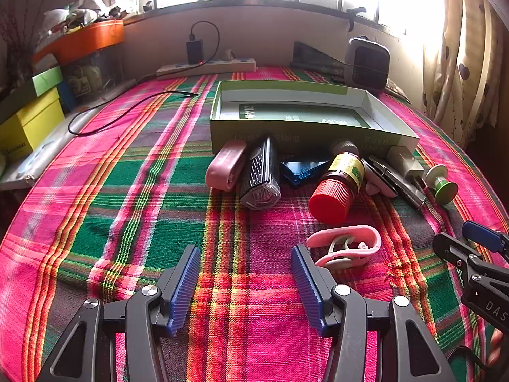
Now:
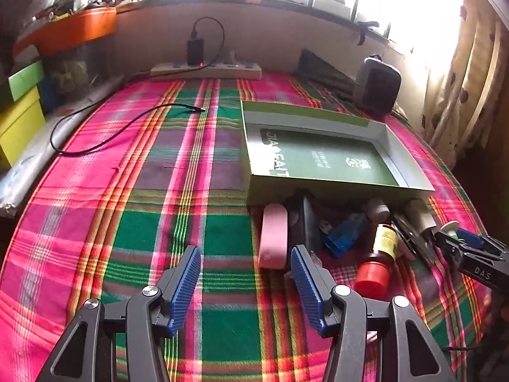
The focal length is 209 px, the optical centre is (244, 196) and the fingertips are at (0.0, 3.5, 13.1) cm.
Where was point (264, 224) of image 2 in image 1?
[219, 153]
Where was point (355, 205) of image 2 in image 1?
[324, 149]
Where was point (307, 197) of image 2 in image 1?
[270, 139]
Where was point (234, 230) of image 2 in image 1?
[200, 167]
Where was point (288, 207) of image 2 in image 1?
[247, 146]
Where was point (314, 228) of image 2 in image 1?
[274, 161]
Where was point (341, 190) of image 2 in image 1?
[307, 134]
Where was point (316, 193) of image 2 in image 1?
[280, 137]
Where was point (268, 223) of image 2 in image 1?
[223, 152]
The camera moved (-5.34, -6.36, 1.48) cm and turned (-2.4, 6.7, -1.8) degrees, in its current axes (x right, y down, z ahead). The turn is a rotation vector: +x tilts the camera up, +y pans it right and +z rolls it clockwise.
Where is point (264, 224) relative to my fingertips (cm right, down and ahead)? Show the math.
Match in image 1: (219, 153)
Lens distortion: small
With the camera's turn undone = (219, 153) rotated by (2.4, -6.7, 1.8) degrees = (195, 142)
Parallax in y = 142 - 224 = -82 px
Pixels from centre = 142 - 196 = -54 px
Depth = (focal length · move down - pixels from centre · move ahead) / parallax = (209 · (-6.36) - (-54) · 1.48) / (-82) = (-1329.24 - (-79.92)) / (-82) = -1249.32 / (-82) = 15.2 cm
Right of the camera = (x - centre x) · depth / focal length = (264 - 244) · 15.2 / 209 = 1.5 cm
Down from the camera = (y - centre y) · depth / focal length = (224 - 196) · 15.2 / 209 = 2.0 cm
From the fingertips = (right, down, depth) - fingertips = (1.5, 2.0, 15.2) - (0.0, 3.5, 13.1) = (1.5, -1.5, 2.1) cm
Between the fingers? no
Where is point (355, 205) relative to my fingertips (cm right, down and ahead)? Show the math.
Match in image 1: (324, 149)
Lens distortion: too large to triangulate
Depth ≈ 18.7 cm
Right of the camera ≈ 11.0 cm
Down from the camera ≈ 1.0 cm
From the fingertips = (right, down, depth) - fingertips = (11.0, 1.0, 18.7) - (0.0, 3.5, 13.1) = (11.0, -2.5, 5.6) cm
Between the fingers? no
